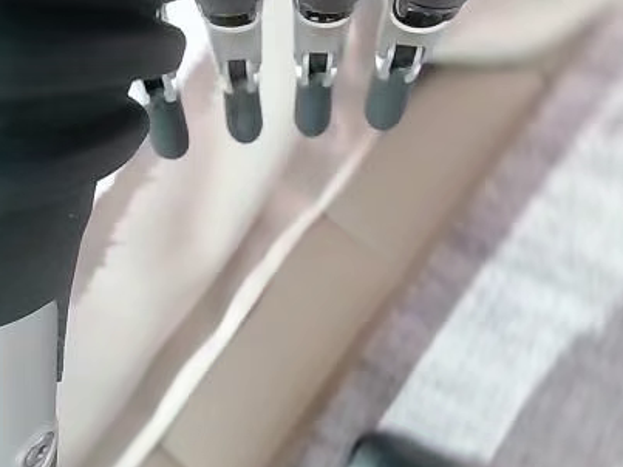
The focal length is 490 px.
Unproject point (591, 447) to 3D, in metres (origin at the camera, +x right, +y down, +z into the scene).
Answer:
(0.292, 0.225, 0.547)

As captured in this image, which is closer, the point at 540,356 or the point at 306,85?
the point at 306,85

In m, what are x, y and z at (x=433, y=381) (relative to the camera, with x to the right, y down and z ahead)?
(0.142, 0.174, 0.591)

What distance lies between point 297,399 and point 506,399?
31.2cm

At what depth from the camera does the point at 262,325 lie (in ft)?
1.206

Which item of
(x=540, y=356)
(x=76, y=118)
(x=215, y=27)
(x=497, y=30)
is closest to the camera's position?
(x=76, y=118)

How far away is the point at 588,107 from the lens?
0.684m

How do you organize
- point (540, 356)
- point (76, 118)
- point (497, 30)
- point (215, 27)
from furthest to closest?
1. point (540, 356)
2. point (497, 30)
3. point (215, 27)
4. point (76, 118)

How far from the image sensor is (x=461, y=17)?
39.4 centimetres

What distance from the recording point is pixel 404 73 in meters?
0.155

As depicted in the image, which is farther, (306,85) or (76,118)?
(306,85)

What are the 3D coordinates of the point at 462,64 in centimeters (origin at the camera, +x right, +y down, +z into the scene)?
(13.2, -14.8, 43.6)

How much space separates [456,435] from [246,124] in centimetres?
51.4

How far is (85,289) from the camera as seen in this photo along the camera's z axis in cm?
26.4

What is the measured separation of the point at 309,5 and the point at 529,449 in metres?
0.566

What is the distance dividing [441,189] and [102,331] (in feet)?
0.937

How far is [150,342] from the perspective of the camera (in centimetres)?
31.4

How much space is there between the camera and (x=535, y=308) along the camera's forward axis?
0.604 metres

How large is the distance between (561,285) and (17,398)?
2.111 feet

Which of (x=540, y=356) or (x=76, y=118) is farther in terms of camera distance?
(x=540, y=356)

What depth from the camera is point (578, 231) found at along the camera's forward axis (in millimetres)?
628

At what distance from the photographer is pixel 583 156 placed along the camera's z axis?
660mm

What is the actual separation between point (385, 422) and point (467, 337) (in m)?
0.140
